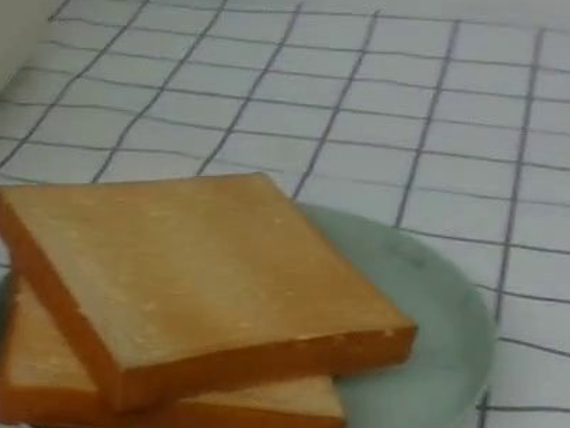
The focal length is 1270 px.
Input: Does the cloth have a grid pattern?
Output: Yes, the cloth has a pattern of dark grid lines.
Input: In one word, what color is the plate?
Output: Green
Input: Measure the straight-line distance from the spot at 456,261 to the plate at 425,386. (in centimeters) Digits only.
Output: 9.7
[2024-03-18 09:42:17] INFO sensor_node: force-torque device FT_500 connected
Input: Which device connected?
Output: The device that connected is FT_500.
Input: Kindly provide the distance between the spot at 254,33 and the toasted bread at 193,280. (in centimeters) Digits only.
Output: 35.5
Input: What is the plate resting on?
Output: The plate is resting on a white cloth with a dark grid pattern.
